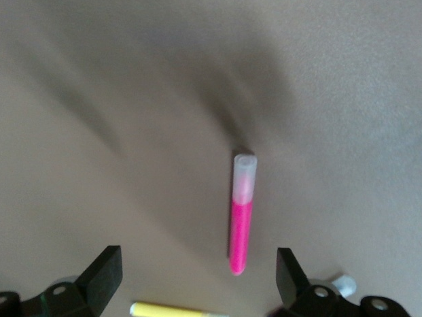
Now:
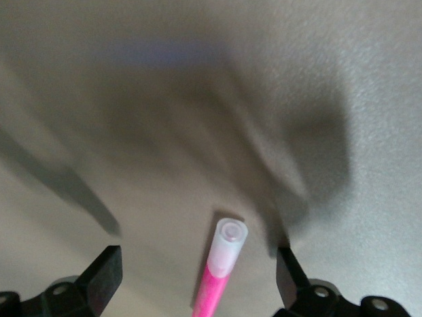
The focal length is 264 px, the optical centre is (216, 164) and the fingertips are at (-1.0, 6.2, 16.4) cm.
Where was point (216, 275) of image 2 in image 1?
[241, 202]
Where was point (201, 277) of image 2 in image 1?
[230, 215]
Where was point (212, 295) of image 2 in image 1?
[240, 226]
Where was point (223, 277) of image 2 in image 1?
[247, 203]
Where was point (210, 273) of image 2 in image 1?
[235, 204]
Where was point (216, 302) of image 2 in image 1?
[246, 229]
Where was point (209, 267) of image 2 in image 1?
[234, 199]
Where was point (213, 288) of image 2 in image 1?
[240, 217]
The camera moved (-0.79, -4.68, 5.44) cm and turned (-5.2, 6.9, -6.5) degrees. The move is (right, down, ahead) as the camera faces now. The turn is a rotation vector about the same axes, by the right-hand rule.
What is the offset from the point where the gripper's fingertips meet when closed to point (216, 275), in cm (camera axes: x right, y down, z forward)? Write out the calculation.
Same point in image 1: (241, 202)
Lens distortion: small
Without the rotation = (241, 202) rotated by (5.2, -6.9, 6.5) degrees = (206, 178)
Disparity in y = 178 - 275 = -97 px
Pixels from centre = 178 - 164 = 14 px
Depth = (focal length * move down - pixels from centre * move ahead) / disparity = (264 * (-4.68) - 14 * 5.44) / (-97) = (-1235.52 - 76.16) / (-97) = -1311.68 / (-97) = 13.5 cm
Right of the camera = (x - centre x) * depth / focal length = (216 - 216) * 13.5 / 264 = 0.0 cm
Down from the camera = (y - centre y) * depth / focal length = (275 - 164) * 13.5 / 264 = 5.7 cm
From the fingertips = (right, down, depth) - fingertips = (0.0, 5.7, 13.5) - (-1.0, 6.2, 16.4) = (1.0, -0.5, -2.9) cm
Would closing now pinch that exact spot? maybe
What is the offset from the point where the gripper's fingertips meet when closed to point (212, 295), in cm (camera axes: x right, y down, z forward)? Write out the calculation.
Same point in image 1: (240, 226)
Lens distortion: small
Without the rotation = (240, 226) rotated by (5.2, -6.9, 6.5) degrees = (202, 202)
Disparity in y = 202 - 295 = -93 px
Pixels from centre = 202 - 164 = 38 px
Depth = (focal length * move down - pixels from centre * move ahead) / disparity = (264 * (-4.68) - 38 * 5.44) / (-93) = (-1235.52 - 206.72) / (-93) = -1442.24 / (-93) = 15.5 cm
Right of the camera = (x - centre x) * depth / focal length = (212 - 216) * 15.5 / 264 = -0.2 cm
Down from the camera = (y - centre y) * depth / focal length = (295 - 164) * 15.5 / 264 = 7.7 cm
From the fingertips = (right, down, depth) - fingertips = (-0.2, 7.7, 15.5) - (-1.0, 6.2, 16.4) = (0.8, 1.5, -0.9) cm
Would closing now pinch that exact spot? maybe
